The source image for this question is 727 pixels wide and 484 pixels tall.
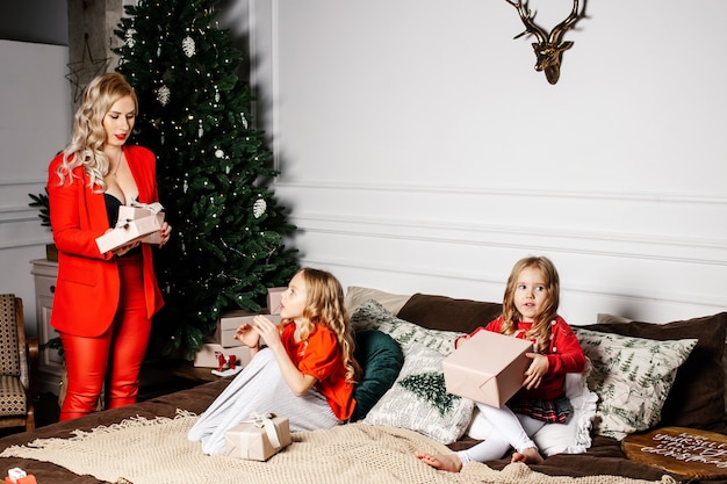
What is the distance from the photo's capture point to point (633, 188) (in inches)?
139

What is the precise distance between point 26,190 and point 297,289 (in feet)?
10.2

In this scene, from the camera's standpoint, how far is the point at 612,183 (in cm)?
360

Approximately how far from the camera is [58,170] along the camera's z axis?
11.7 ft

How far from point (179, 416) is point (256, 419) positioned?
0.56 meters

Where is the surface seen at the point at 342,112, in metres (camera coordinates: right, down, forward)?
(-0.11, -0.69, 4.50)

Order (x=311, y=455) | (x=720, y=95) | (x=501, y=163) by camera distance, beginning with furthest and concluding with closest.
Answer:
(x=501, y=163) → (x=720, y=95) → (x=311, y=455)

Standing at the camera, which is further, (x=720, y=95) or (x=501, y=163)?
(x=501, y=163)

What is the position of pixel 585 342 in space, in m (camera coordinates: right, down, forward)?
(0.85, 0.38, 3.20)

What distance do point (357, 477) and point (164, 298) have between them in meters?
2.08

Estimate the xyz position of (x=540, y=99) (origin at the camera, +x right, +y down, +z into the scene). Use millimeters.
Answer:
(790, -637, 3758)

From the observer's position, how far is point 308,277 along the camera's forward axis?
3066 millimetres

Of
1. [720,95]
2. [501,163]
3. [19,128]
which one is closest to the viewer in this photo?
[720,95]

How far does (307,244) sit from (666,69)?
7.00ft

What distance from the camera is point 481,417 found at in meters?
3.03

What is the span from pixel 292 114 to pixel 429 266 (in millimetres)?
1236

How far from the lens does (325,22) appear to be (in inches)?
178

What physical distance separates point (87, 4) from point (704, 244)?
388cm

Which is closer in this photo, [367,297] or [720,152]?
[720,152]

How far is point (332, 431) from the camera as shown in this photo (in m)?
2.91

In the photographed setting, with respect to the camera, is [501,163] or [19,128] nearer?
[501,163]

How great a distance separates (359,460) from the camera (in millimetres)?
2604

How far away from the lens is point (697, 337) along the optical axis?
3162mm
